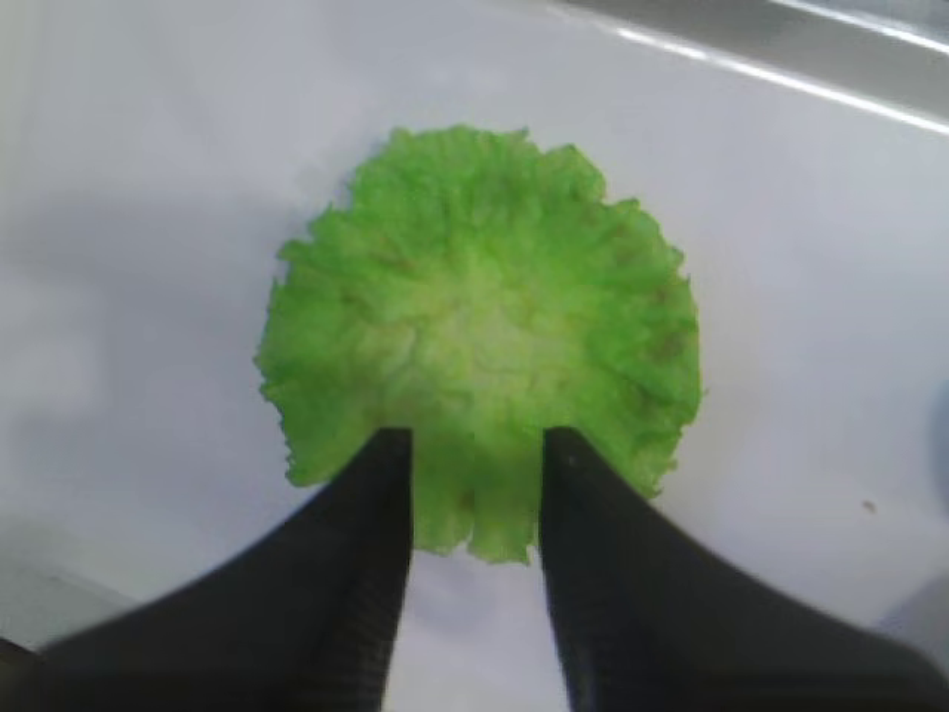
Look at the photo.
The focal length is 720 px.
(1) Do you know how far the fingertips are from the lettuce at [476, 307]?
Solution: Around 8.0cm to the lettuce at [476, 307].
